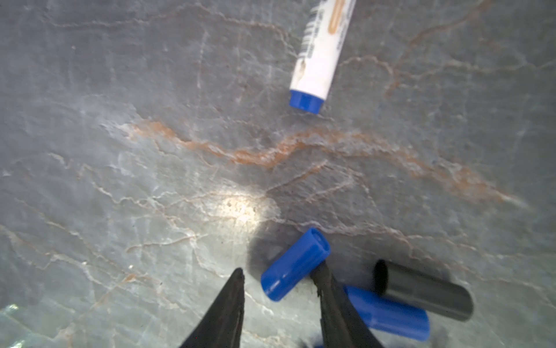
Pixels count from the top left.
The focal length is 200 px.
Input: Would you mind estimating how wide the black cap near (421, 289) is in mm?
Output: 13 millimeters
Input: dist the blue cap near (296, 265) to the black cap near (421, 289) in mm?
Output: 51 millimeters
